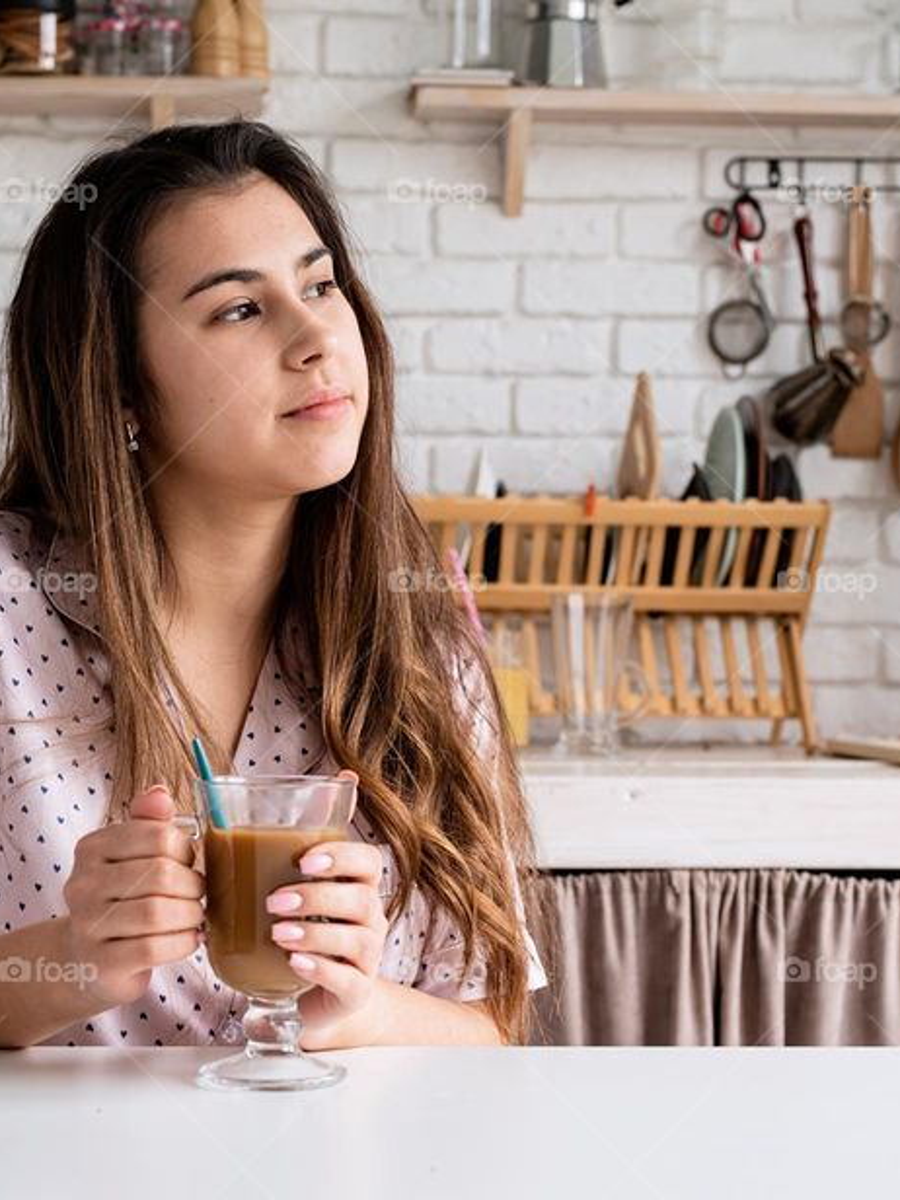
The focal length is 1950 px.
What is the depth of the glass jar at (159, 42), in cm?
283.6
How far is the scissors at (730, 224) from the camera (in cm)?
296.9
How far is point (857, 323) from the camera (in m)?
2.971
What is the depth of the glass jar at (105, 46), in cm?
284.2
